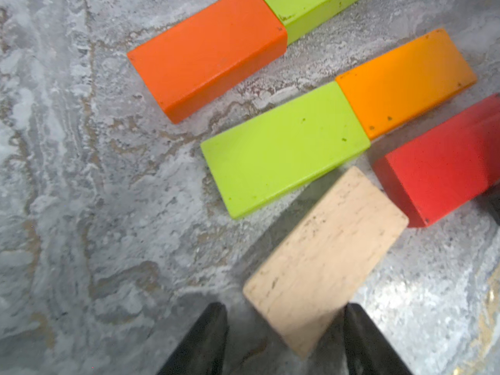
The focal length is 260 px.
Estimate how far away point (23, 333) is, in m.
0.086
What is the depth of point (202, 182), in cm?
9.8
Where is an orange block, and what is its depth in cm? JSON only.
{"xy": [209, 52], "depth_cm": 9.6}
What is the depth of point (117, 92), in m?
0.103
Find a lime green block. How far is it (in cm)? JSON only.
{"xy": [282, 144], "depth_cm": 9.1}
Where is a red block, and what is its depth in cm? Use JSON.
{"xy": [454, 158], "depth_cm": 9.1}
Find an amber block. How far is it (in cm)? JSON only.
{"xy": [406, 81], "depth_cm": 10.0}
